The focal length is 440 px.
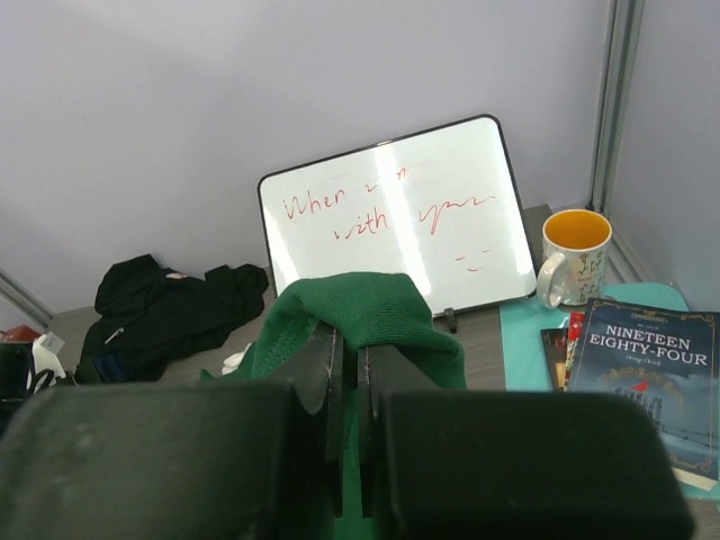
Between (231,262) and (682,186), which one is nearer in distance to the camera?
(682,186)

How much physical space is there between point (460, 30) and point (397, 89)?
0.389ft

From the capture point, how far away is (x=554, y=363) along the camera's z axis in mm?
590

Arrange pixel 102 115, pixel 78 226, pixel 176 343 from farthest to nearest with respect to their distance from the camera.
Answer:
pixel 78 226 → pixel 176 343 → pixel 102 115

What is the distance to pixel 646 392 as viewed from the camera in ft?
1.629

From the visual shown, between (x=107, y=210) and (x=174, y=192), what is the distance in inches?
5.52

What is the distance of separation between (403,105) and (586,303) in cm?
41.0

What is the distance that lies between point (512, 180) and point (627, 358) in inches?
11.82

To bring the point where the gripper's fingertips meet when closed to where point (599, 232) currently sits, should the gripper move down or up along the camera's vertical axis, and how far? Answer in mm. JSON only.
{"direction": "up", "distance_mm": 70}

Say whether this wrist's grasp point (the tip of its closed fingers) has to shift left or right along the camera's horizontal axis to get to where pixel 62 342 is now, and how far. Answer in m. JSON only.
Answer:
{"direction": "left", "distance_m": 0.392}

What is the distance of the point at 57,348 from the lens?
56.1 cm

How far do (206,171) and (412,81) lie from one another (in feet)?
1.237

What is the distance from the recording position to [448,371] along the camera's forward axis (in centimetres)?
12.8

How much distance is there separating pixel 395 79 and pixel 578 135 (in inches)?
13.01

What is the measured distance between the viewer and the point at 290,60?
2.095 ft

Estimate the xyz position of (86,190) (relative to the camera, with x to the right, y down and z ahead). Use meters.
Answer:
(-0.491, -0.140, 0.777)

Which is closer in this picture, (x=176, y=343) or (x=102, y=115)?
(x=102, y=115)

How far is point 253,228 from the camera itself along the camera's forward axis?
85.3 cm

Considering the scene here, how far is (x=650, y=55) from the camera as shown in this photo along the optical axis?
571 mm

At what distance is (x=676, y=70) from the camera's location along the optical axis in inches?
20.79

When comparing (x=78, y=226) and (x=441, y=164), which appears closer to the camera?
(x=441, y=164)

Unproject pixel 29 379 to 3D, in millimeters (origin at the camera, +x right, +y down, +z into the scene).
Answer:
(-357, 118, 468)

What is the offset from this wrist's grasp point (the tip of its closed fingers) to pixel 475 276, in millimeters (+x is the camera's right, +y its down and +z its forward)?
(177, -8, 526)

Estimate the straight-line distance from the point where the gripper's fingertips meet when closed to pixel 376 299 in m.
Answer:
0.032

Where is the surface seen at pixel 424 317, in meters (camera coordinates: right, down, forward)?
(0.018, 0.014, 0.125)

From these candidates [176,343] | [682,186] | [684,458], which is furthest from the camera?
[176,343]

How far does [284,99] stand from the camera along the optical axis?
2.229 feet
